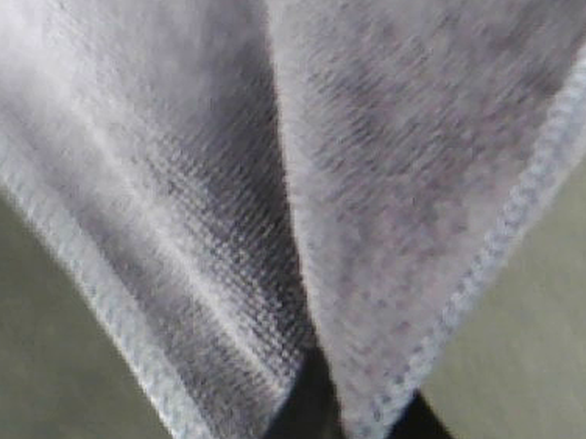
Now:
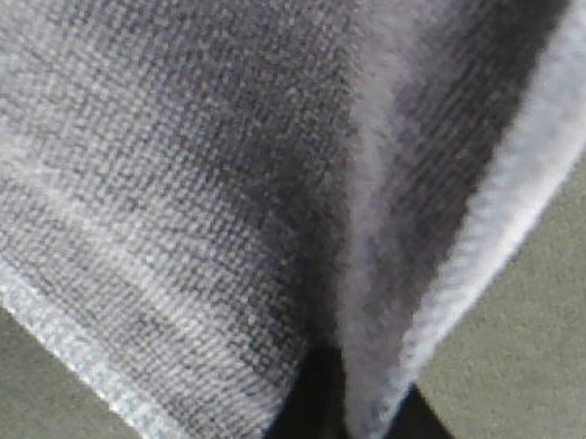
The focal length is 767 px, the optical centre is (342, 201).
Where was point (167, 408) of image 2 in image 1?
moved
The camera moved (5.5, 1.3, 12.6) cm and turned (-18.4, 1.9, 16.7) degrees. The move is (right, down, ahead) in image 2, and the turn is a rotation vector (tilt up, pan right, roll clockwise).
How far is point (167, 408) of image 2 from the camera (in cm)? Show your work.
In image 1: it moved, so can't triangulate
Depth by eye ≈ 13.7 cm
